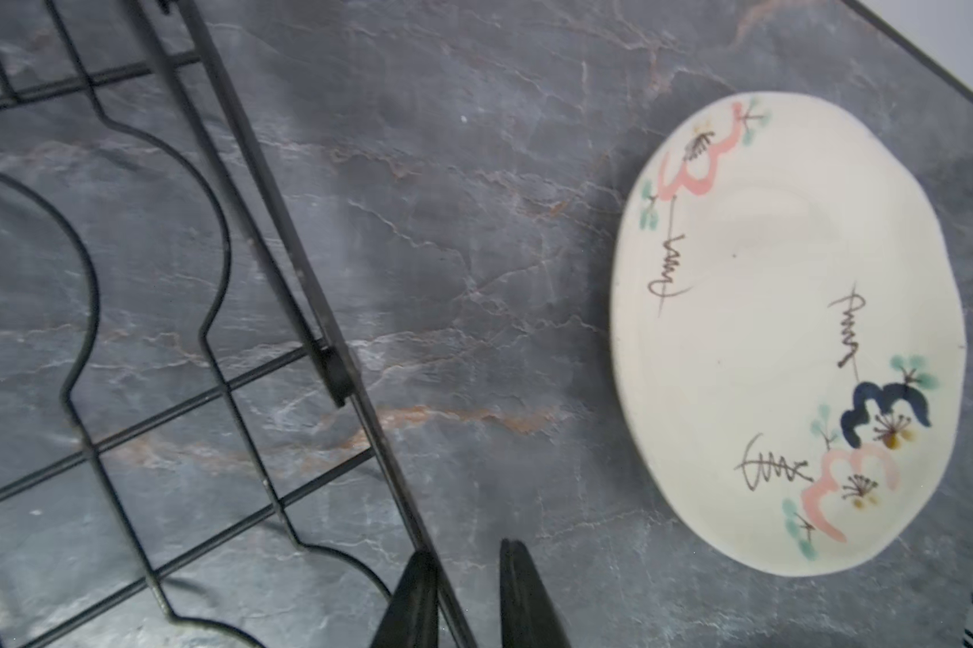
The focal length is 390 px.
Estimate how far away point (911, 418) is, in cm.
18.9
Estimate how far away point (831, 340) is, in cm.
19.0
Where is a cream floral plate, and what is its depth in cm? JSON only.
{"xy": [780, 334], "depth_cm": 18.4}
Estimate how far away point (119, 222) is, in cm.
13.0
